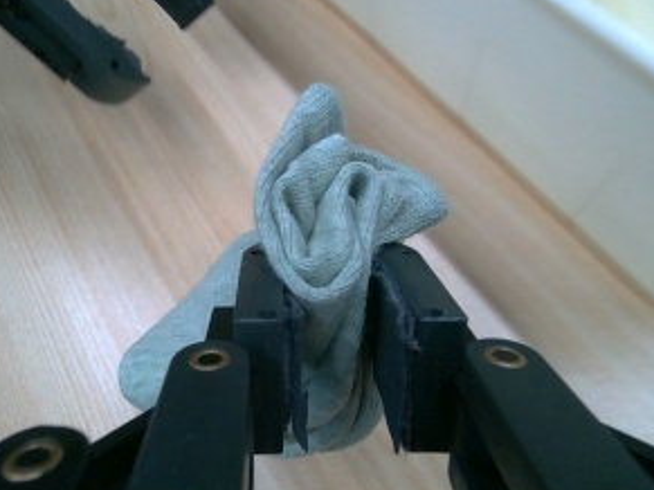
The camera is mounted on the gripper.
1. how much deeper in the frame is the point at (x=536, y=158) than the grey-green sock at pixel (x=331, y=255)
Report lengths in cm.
The gap is 9.1 cm.
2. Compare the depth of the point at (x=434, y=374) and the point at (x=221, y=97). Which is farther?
The point at (x=221, y=97) is the more distant one.
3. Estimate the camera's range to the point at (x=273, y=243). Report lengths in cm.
Approximately 8.6 cm.
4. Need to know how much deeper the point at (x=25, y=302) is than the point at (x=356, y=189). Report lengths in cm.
About 9.0 cm.
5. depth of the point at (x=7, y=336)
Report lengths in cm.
17.9 cm, roughly.
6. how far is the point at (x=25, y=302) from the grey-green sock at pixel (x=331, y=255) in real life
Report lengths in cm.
About 15.7 cm, straight-line.
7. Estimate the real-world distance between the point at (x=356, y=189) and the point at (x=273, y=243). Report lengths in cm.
Just about 2.0 cm.
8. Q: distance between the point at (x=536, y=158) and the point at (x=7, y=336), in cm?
Roughly 20.7 cm.
